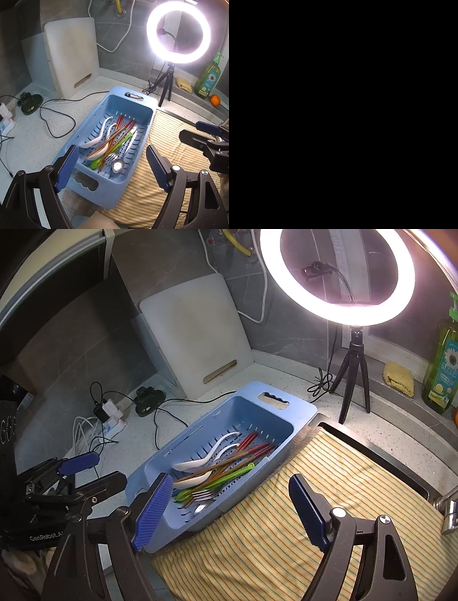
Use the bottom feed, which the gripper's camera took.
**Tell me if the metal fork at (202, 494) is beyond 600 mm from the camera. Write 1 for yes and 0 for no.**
0

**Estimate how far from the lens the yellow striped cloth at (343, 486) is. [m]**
It's roughly 0.239 m from the lens.

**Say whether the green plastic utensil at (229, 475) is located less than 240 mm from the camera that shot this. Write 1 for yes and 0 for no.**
0

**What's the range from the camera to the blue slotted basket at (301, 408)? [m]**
0.312 m, roughly.

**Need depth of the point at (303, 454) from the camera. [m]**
The point at (303, 454) sits about 0.299 m away.

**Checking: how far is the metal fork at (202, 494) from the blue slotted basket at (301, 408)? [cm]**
About 24.8 cm, straight-line.

